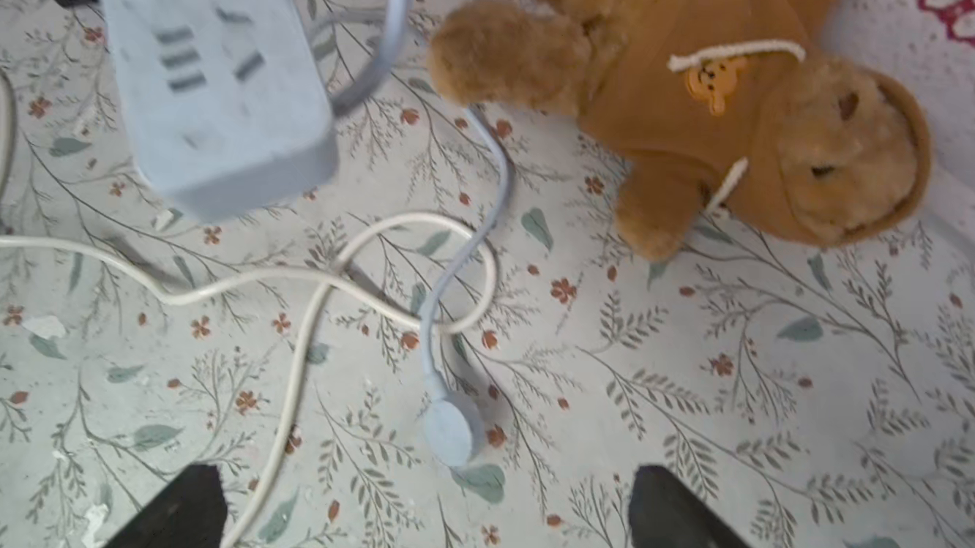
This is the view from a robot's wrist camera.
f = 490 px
Q1. Would a move to the left bring the gripper in line with the teddy bear seen at (683, 66)?
A1. no

Q2. Relative to the claw's center line in the wrist camera, how far up or down is the teddy bear seen at (683, 66)?
A2. 3.0 cm up

Q3. find the forward offset of the teddy bear seen at (683, 66) from the fingertips along the approach axis
A3. 24.7 cm

